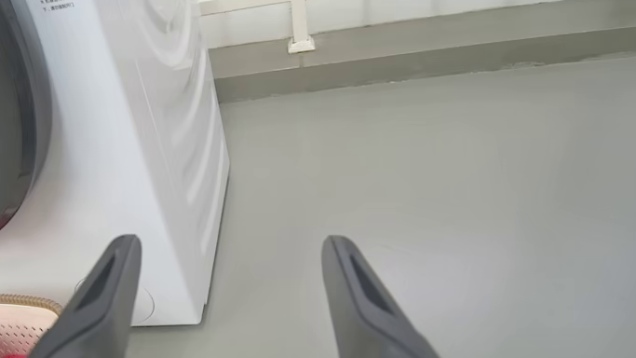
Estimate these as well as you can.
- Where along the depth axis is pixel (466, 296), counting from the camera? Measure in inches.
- 27 inches
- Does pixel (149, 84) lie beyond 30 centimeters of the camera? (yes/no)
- Yes
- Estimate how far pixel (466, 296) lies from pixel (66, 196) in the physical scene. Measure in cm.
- 55 centimeters
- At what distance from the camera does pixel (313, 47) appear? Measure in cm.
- 133 centimeters
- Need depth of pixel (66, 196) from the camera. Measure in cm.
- 47 centimeters
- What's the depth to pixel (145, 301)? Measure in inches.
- 23 inches
